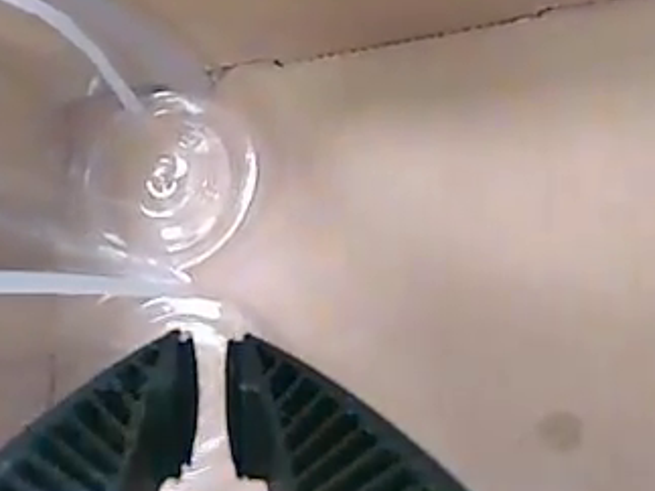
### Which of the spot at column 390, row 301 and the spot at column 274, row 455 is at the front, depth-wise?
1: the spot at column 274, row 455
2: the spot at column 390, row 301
1

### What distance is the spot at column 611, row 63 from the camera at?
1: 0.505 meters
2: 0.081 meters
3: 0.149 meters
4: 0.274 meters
3

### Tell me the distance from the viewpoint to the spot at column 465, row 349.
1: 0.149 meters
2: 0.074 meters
1

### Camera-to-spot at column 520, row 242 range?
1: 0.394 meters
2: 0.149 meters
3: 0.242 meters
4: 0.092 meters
2

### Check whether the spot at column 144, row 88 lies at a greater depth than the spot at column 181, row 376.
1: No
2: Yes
2

